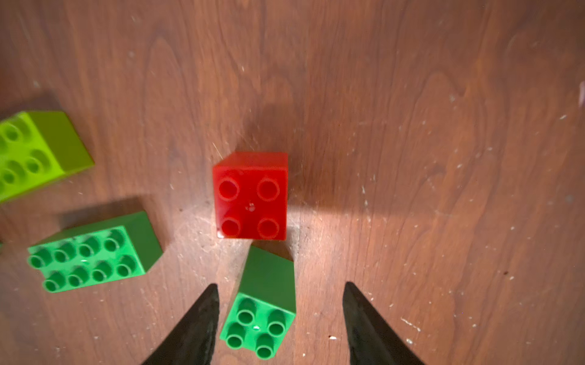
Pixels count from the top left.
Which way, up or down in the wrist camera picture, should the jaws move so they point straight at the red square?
up
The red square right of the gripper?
no
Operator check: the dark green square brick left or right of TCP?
left
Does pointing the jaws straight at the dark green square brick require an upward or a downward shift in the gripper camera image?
down
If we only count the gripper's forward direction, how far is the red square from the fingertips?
about 0.011 m
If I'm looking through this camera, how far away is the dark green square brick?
about 0.103 m
